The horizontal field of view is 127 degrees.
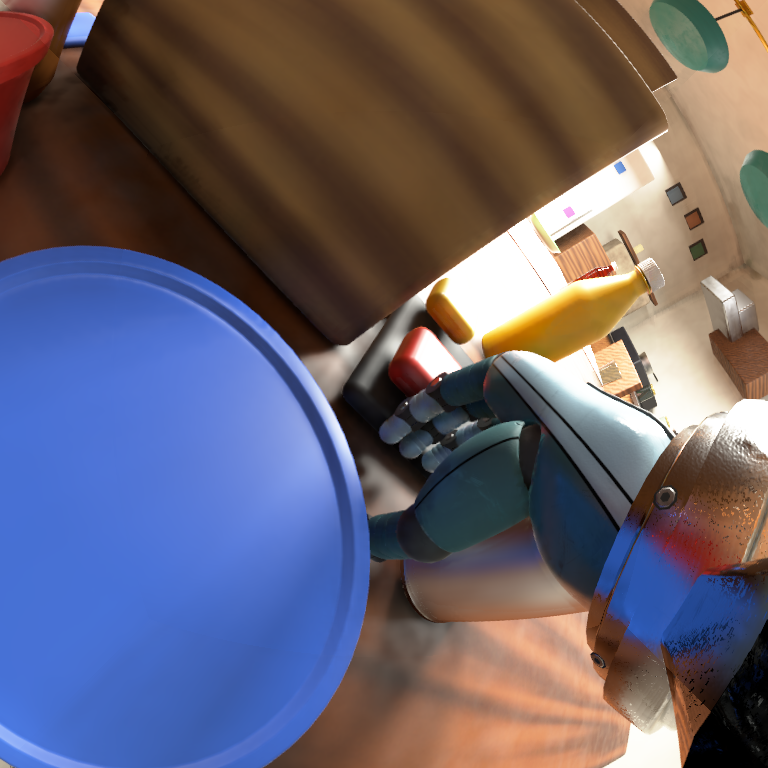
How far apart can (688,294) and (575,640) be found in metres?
5.38

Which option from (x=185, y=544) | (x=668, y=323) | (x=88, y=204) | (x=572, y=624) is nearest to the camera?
(x=185, y=544)

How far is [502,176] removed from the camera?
112 millimetres

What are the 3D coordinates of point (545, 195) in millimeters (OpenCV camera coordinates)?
(63, -74, 112)

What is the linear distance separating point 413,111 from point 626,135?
8.3 cm

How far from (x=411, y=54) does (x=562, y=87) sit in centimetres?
5.8

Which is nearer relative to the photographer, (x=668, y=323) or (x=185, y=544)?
(x=185, y=544)

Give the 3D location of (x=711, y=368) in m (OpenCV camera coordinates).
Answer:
(3.530, -0.167, 2.565)

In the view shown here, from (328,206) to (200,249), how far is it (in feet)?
0.23

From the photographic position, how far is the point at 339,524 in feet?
0.23

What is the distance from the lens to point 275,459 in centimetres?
6.6

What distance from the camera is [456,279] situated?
1.278 ft

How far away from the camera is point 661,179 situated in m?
2.77

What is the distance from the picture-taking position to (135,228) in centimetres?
12.6

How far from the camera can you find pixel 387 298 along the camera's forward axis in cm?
16.3

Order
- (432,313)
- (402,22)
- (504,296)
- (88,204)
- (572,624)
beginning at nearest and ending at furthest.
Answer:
(402,22), (88,204), (432,313), (572,624), (504,296)

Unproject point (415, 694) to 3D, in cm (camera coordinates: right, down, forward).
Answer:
(1.6, 15.7, 12.6)

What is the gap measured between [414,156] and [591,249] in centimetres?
343.5

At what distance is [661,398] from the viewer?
294.6 cm

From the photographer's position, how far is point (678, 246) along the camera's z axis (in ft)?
10.35

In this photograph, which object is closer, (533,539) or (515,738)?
(533,539)

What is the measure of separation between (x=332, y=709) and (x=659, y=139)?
16.787ft

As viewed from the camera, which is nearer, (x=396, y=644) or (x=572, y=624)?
(x=396, y=644)
